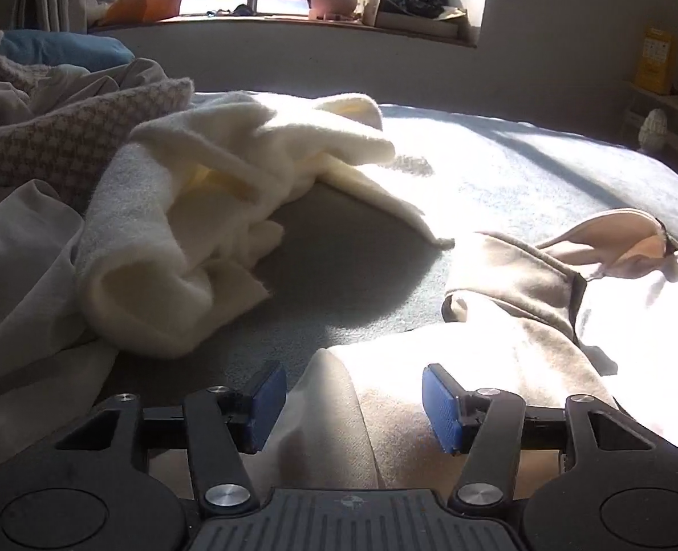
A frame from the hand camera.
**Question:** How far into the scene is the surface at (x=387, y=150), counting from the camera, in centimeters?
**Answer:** about 38.8 cm

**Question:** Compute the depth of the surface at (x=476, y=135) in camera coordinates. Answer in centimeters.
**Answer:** about 70.0 cm

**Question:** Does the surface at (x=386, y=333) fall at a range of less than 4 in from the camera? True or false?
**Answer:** false

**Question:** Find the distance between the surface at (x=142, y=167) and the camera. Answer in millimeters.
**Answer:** about 252 mm

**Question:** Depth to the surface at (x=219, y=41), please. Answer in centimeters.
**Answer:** about 125.6 cm

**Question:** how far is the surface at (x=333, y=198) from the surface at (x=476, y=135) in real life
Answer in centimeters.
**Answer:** about 41.1 cm

